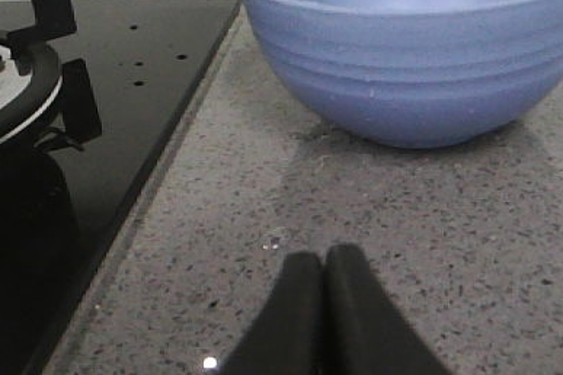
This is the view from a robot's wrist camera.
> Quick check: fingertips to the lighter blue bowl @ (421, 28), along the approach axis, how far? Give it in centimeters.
roughly 12.2 cm
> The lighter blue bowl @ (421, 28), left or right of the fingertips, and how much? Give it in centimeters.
right: 3.1 cm
